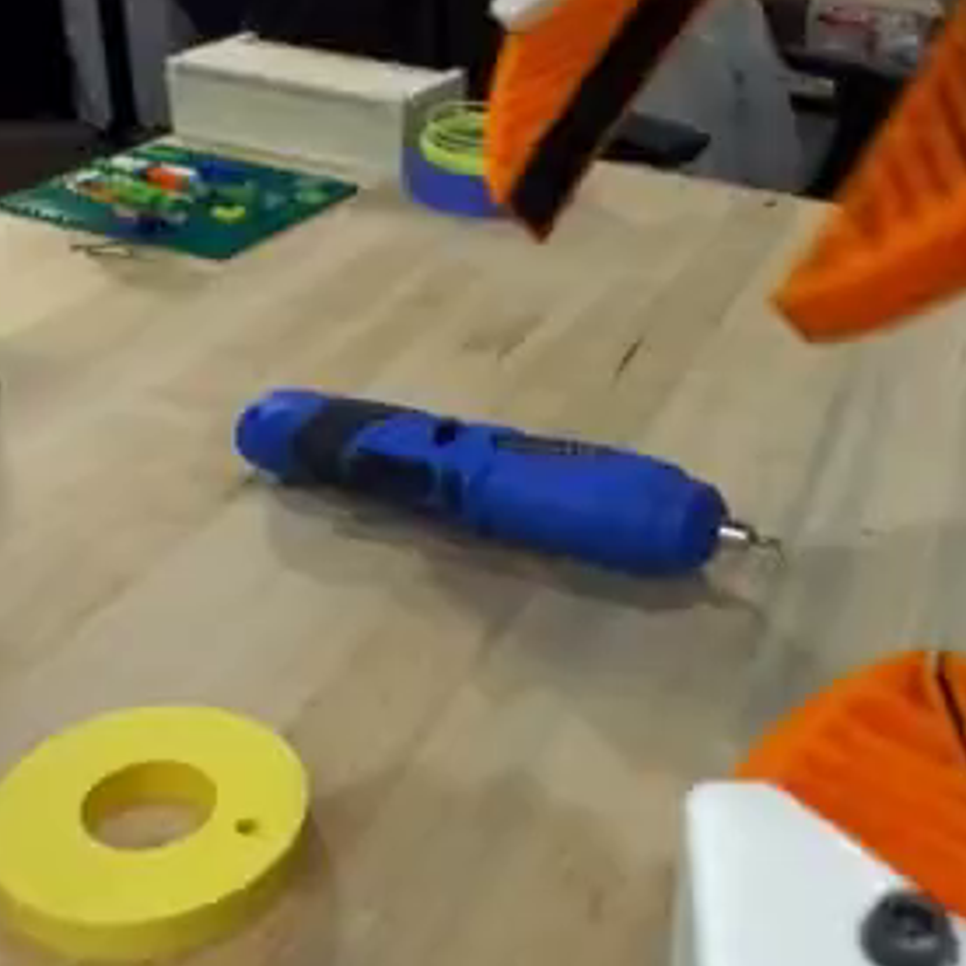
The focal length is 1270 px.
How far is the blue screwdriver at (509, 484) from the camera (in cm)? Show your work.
Actual size ≈ 21.7 cm
Endpoints: (236, 421), (747, 539)
Size in the image = √((747 − 236)² + (539 − 421)²) = 524 px
Depth = focal length × actual size ÷ size in the image = 1270 × 21.7 ÷ 524 = 52.6 cm
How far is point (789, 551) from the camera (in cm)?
53.7
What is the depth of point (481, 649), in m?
0.464
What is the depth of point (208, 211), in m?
0.794
